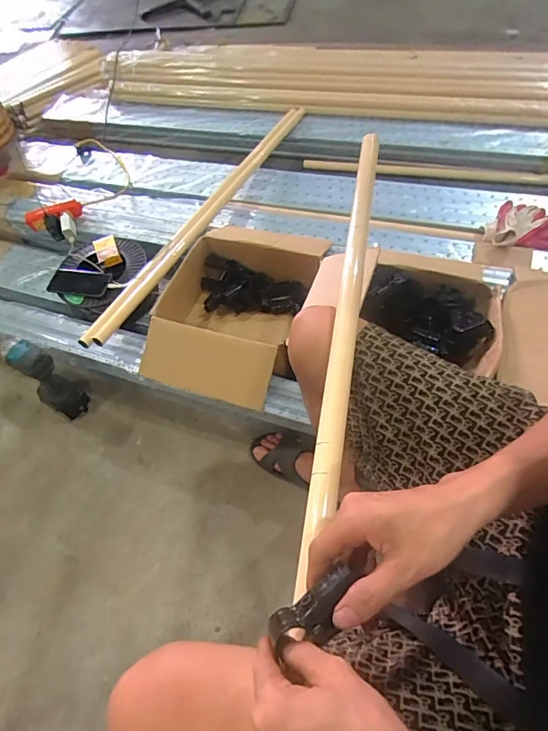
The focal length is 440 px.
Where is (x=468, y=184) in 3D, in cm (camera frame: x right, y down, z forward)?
(57.1, -53.7, 134.0)

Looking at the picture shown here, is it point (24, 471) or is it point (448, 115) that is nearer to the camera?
point (24, 471)

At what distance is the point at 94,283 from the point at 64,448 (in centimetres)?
40.8

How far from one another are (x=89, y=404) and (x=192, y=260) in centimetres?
44.3

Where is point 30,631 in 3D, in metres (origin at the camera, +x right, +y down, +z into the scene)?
(-0.459, 0.500, 0.801)

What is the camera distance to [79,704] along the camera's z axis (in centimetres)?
74.8

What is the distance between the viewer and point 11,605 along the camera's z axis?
2.693 ft

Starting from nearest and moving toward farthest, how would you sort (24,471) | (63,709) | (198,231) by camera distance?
1. (63,709)
2. (24,471)
3. (198,231)

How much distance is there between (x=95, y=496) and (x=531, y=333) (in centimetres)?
94.8

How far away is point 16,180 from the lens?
1414 mm

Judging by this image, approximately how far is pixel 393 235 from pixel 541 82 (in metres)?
0.854

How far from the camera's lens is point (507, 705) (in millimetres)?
345

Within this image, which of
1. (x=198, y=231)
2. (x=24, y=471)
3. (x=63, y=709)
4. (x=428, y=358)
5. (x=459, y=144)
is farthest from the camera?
(x=459, y=144)

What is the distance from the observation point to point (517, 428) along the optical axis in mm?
467

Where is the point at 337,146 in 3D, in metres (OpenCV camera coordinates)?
(0.210, -0.747, 1.511)

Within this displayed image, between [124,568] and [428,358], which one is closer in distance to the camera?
[428,358]

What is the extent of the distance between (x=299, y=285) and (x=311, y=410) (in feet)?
1.729

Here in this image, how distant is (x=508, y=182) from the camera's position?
4.421 ft

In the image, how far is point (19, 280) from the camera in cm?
120.5

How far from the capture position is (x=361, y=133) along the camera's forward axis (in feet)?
5.026

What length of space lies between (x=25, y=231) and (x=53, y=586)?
96.6cm

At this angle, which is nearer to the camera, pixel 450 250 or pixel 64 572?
pixel 64 572

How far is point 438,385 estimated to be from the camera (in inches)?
19.50
